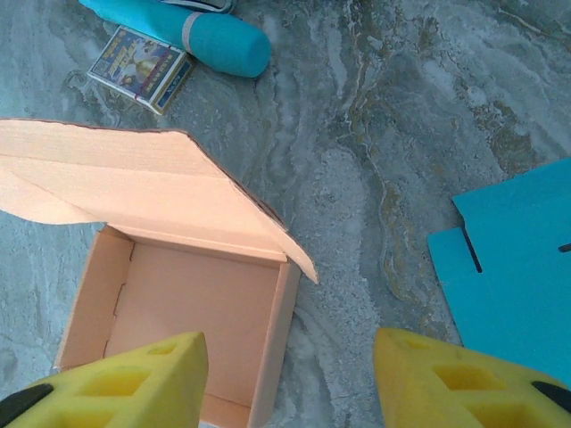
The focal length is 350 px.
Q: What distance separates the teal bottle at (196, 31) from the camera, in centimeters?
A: 28.7
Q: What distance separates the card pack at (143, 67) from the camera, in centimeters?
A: 31.9
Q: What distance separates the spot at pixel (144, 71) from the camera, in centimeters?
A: 31.7
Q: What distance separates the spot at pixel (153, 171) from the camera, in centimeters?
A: 12.7
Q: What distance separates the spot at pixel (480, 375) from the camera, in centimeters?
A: 6.9
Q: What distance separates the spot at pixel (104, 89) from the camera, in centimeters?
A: 34.8
